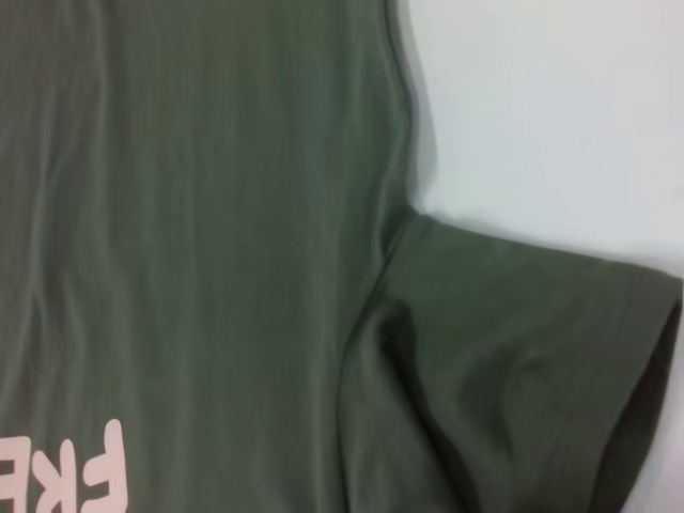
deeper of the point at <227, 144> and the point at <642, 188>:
The point at <227, 144>
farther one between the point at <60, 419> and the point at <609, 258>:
The point at <60, 419>
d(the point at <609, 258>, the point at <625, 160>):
3.3 centimetres
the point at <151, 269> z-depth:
32.5 centimetres
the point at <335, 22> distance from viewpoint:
29.4 centimetres
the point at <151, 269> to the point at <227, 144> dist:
7.3 centimetres
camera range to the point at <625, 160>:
21.2 centimetres
